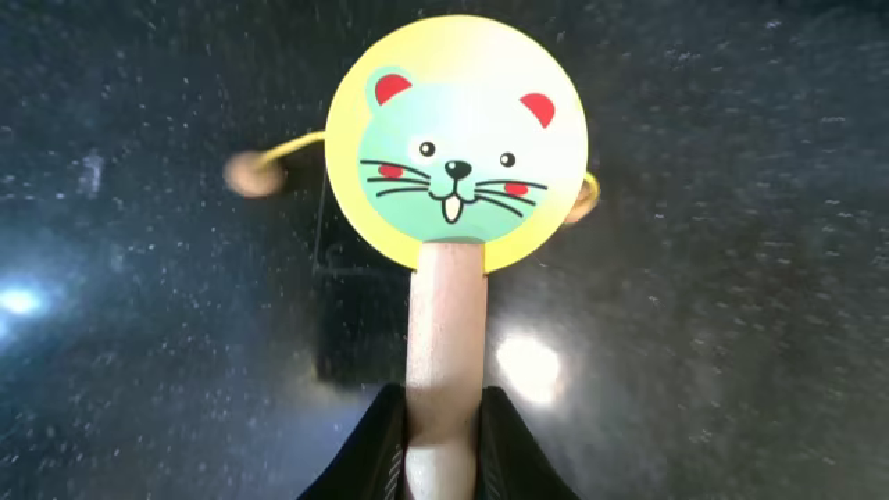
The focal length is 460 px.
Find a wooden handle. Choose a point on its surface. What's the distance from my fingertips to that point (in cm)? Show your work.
Where the fingertips would meet: pixel (443, 394), depth ~ 9.9 cm
Wooden handle: pixel (449, 282), depth ~ 8.4 cm
Ahead = object depth - fingertip depth = 8.4 - 9.9 = -1.5 cm
Right of the fingertips ~ 0.1 cm
Down from the fingertips ~ -2.5 cm
Total distance = sqrt(ahead**2 + right**2 + down**2) = sqrt((-1.5)**2 + 0.1**2 + (-2.5)**2) = 2.9 cm
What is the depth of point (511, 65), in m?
0.082
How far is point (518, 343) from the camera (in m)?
0.136
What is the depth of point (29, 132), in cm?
11.9
